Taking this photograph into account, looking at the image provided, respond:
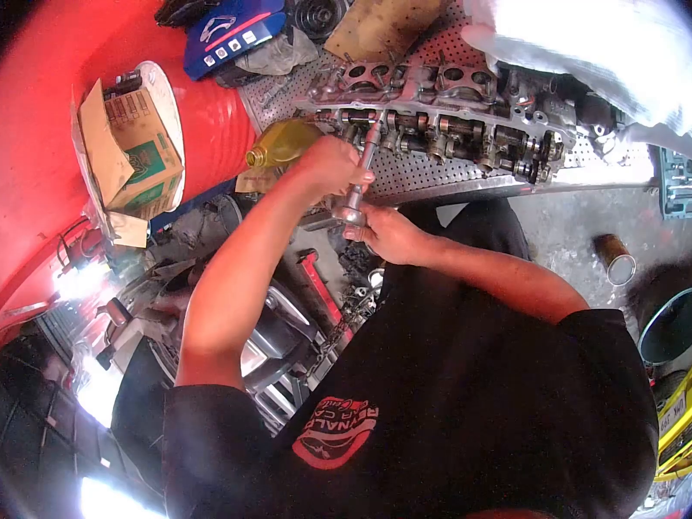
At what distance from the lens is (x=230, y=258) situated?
26.0cm

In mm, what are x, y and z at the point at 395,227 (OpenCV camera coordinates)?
(68, -44, 362)

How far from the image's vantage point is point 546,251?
102.2 centimetres

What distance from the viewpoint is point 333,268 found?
1789mm

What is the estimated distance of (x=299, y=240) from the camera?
1.835 m

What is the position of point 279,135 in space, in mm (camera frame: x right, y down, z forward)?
(-145, -265, 515)

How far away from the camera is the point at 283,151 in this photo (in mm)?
524

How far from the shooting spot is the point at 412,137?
44.7cm

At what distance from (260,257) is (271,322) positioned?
1180mm

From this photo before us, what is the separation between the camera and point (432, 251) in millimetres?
344

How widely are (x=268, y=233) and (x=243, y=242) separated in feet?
0.091

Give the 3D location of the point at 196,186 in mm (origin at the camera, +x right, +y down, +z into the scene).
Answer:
(-503, -248, 771)

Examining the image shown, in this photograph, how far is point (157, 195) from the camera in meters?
0.614

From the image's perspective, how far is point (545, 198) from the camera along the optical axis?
904 mm
